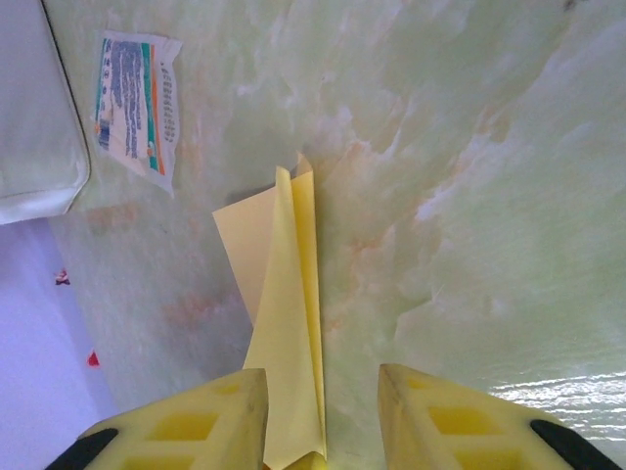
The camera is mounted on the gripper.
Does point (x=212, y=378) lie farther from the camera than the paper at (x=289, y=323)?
yes

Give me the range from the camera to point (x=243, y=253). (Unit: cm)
20 centimeters

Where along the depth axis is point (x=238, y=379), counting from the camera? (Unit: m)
0.08 meters

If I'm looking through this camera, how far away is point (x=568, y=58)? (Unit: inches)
3 inches

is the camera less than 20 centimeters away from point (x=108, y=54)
no

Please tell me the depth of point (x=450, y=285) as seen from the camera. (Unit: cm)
12 centimeters

